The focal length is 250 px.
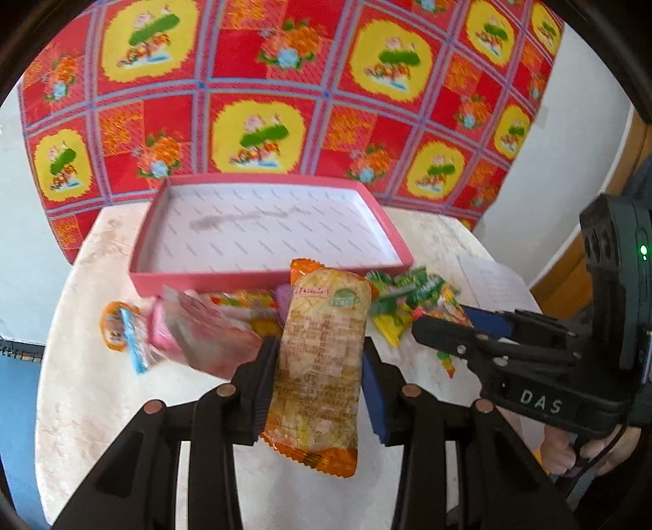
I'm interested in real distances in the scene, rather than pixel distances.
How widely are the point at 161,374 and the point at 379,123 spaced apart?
0.37m

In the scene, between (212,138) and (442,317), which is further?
(212,138)

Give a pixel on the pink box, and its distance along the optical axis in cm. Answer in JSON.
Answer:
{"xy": [269, 272], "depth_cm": 20.2}

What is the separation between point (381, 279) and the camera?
0.22m

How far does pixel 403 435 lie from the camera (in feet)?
0.21

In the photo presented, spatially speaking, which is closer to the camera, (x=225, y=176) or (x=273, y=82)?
(x=273, y=82)

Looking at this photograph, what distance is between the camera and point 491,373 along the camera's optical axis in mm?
80

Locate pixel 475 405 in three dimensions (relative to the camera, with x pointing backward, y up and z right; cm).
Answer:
(-6.3, -4.3, 5.4)

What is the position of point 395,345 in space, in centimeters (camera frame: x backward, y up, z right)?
(-20.9, -6.0, 7.1)

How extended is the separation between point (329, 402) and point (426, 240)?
0.32 metres

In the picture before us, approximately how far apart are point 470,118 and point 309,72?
269 millimetres

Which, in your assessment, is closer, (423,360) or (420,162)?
(423,360)

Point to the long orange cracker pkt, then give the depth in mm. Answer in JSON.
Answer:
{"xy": [322, 358], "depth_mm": 105}

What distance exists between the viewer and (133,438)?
48 mm

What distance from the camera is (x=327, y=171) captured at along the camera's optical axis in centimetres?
33.3

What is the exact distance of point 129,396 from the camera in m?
0.13

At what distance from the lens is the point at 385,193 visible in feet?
1.27

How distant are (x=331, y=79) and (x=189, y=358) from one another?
0.31 meters

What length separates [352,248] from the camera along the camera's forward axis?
294mm
